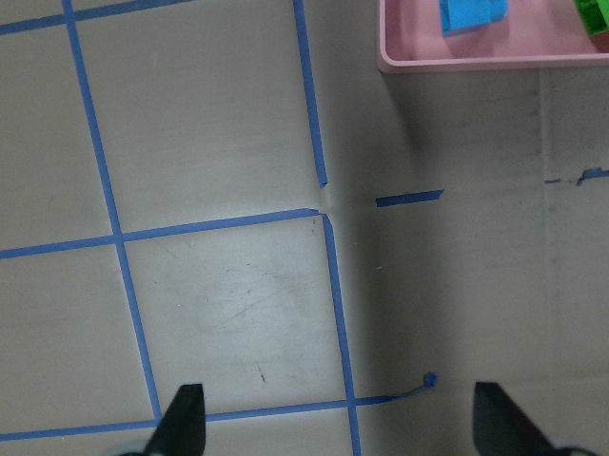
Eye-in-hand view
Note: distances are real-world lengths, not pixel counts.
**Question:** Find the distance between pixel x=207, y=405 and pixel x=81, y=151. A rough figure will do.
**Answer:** 34 centimetres

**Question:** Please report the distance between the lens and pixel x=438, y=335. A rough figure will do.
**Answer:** 52 centimetres

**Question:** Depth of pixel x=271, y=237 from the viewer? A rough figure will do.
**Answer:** 50 centimetres

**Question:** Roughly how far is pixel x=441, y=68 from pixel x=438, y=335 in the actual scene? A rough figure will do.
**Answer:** 30 centimetres

